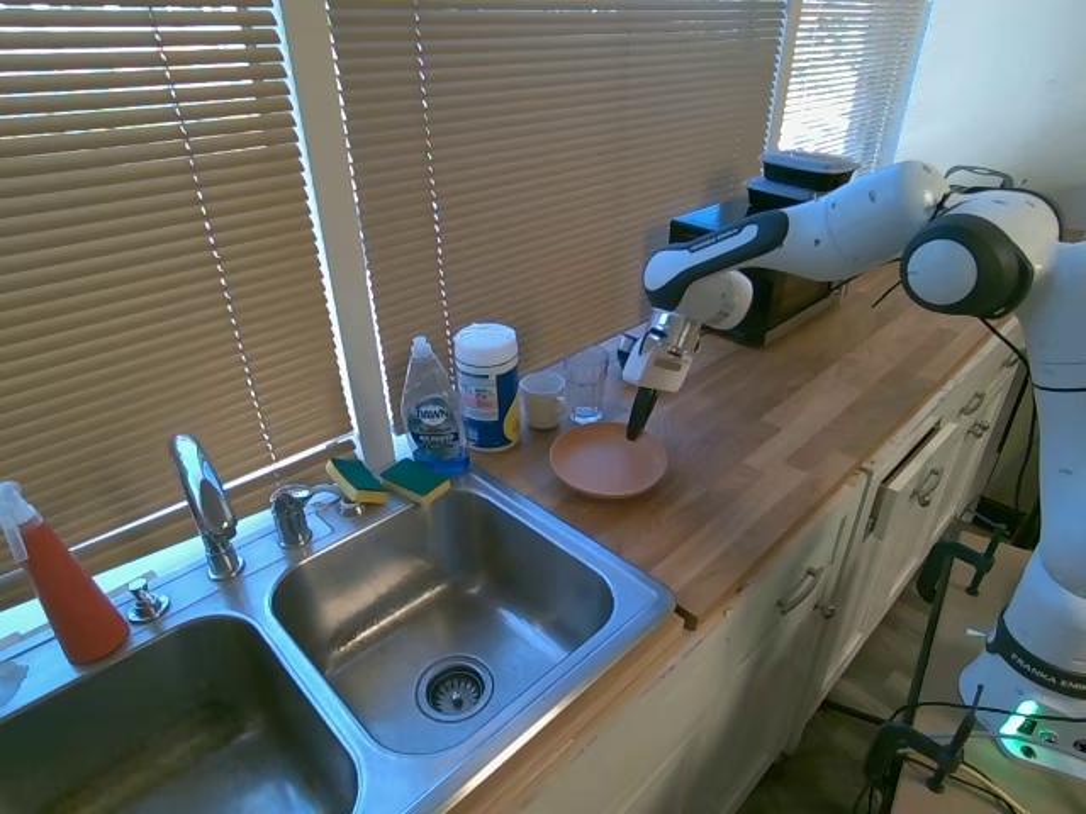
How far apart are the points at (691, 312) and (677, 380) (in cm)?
21.9
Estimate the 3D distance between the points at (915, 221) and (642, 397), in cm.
51.3
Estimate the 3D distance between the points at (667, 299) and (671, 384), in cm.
23.8
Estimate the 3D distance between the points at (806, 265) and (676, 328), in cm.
28.1
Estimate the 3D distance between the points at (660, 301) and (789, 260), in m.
0.200
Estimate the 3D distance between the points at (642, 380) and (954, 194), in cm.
49.3
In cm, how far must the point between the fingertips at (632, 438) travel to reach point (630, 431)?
1.5
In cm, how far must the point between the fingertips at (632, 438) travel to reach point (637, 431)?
2.1
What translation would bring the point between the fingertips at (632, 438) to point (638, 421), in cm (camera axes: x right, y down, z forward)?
0.9, -3.0, -2.0
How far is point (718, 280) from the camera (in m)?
1.021
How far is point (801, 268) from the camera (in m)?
0.884
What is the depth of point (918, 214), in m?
0.757
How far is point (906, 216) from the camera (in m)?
0.763
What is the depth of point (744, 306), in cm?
104.5
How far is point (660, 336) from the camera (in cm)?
112.7
